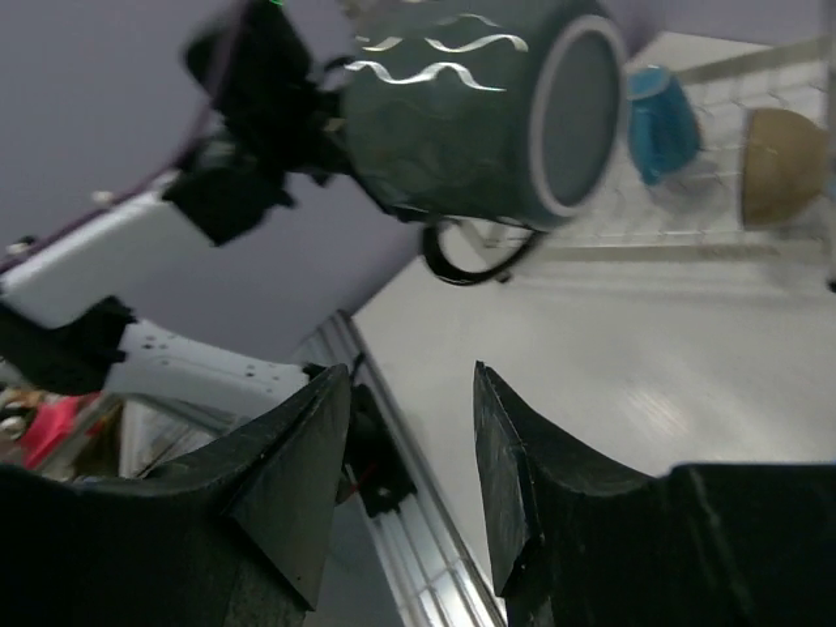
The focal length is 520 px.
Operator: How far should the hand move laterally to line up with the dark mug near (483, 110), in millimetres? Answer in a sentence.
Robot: With respect to the gripper tips, the lateral displacement of the dark mug near (483, 110) is 25mm to the right.
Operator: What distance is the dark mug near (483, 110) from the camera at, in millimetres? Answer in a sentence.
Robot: The dark mug near (483, 110) sits 186mm from the camera.
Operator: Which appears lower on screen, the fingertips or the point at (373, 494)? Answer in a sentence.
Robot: The point at (373, 494) is lower in the photo.
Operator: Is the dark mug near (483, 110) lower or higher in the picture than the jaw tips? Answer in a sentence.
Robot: The dark mug near (483, 110) is higher in the picture.
